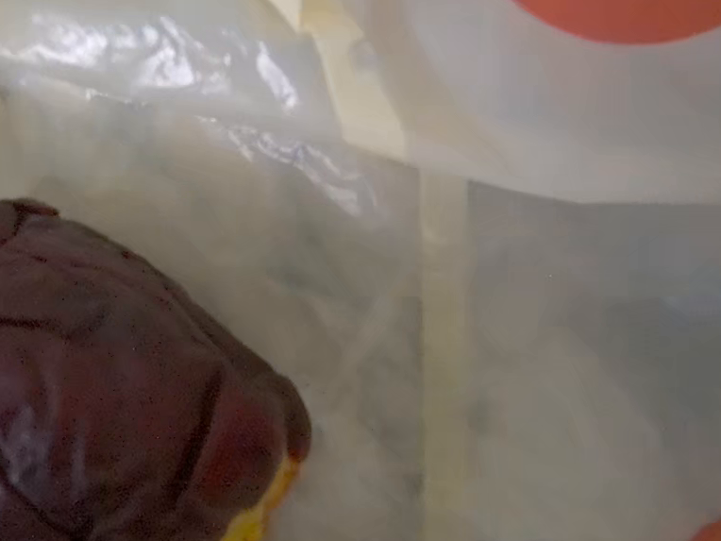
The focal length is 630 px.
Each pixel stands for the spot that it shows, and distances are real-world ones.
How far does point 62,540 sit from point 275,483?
3.9 centimetres

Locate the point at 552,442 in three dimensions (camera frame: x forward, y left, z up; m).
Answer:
(0.138, -0.036, -0.031)

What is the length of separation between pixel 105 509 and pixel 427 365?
7.2 cm

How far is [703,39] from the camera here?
141mm

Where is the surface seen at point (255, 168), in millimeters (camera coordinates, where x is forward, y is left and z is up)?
(138, 24, 21)

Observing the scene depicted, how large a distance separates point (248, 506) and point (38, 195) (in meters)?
0.081

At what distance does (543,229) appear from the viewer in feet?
0.457

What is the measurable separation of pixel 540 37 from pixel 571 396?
0.222 ft

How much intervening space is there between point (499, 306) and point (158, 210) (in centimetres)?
7.5

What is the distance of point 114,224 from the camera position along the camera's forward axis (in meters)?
0.136

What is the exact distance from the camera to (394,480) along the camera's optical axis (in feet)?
0.448

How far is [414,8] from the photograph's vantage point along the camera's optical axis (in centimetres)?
14.0

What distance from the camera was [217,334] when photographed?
4.50 inches

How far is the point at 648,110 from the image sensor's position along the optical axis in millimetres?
140

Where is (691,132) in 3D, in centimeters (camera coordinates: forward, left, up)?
(14.1, -6.2, 2.5)

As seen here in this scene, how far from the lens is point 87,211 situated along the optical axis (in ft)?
0.444

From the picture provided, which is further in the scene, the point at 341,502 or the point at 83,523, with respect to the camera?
the point at 341,502

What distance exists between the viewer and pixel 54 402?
85 mm

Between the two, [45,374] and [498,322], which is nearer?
[45,374]

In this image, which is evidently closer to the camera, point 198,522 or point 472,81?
point 198,522
